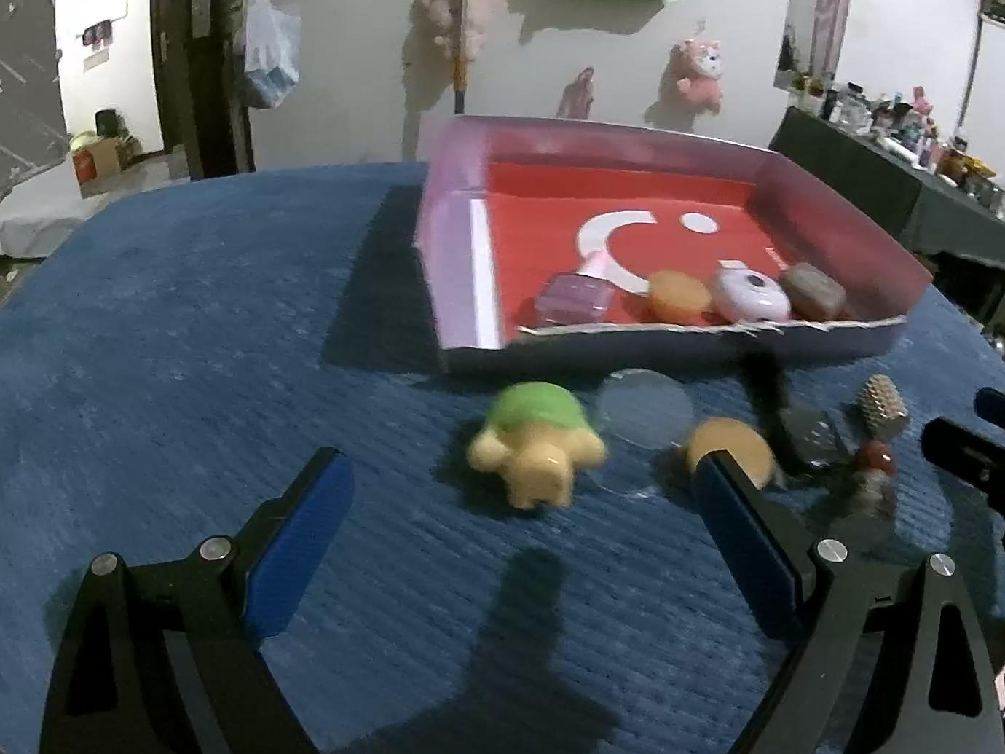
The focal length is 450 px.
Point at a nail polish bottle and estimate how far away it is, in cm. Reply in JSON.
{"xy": [579, 296], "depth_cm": 22.3}
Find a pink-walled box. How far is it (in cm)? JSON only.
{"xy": [797, 214], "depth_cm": 34.4}
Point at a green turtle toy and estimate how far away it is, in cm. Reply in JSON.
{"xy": [534, 438], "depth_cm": 14.5}
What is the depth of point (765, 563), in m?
0.068
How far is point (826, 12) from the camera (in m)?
1.031
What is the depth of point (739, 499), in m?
0.084
